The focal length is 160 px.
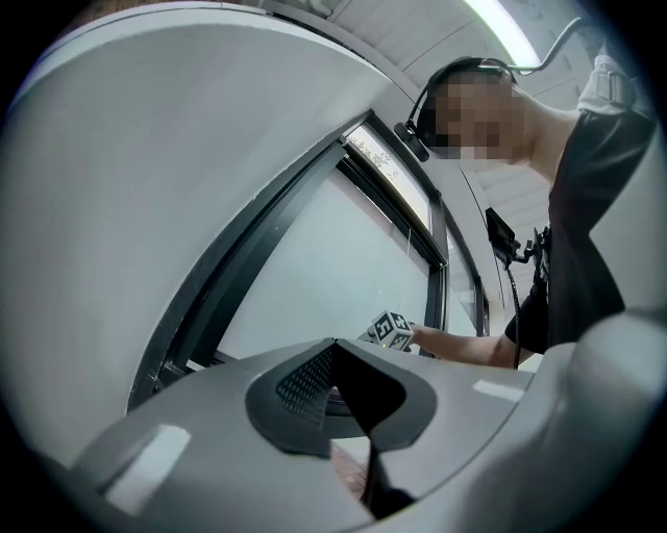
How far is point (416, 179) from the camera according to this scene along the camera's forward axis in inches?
47.43

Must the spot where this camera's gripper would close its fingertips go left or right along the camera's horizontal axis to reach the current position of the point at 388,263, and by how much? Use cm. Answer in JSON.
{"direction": "right", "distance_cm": 21.8}

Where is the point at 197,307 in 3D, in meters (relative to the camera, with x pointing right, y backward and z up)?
(-0.233, -0.214, -0.072)

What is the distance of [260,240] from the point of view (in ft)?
0.966

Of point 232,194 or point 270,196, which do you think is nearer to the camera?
point 232,194

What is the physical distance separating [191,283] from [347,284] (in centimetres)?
39.9

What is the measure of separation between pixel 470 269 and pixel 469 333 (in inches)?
35.36

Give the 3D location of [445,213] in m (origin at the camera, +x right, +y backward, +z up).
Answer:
(1.128, -1.361, 0.524)

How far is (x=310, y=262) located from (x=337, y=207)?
0.772 ft

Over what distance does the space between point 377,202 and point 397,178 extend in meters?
0.537

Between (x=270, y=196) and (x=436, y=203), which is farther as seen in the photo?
(x=436, y=203)

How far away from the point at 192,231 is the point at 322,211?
1.232 feet

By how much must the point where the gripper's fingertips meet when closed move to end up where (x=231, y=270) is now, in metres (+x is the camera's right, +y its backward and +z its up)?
(-0.195, -0.148, 0.045)

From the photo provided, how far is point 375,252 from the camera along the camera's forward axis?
23.81 inches

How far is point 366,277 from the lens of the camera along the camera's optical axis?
0.547 metres

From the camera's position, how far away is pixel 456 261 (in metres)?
1.413

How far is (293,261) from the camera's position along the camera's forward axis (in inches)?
15.78

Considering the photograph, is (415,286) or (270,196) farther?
(415,286)

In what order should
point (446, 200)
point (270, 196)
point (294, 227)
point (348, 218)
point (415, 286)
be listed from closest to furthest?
point (270, 196), point (294, 227), point (348, 218), point (415, 286), point (446, 200)

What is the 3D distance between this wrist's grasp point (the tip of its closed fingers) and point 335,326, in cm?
34.6

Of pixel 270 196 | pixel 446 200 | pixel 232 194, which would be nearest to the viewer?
pixel 232 194

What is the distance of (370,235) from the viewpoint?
60.7cm

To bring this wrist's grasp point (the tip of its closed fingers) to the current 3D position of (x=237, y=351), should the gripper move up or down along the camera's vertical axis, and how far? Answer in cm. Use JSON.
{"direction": "down", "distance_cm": 12.8}

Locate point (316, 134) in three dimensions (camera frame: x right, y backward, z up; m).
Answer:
(-0.055, -0.402, 0.404)

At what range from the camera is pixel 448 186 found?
3.861ft

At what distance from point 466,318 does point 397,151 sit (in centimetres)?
172.0

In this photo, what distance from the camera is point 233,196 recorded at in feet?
0.778
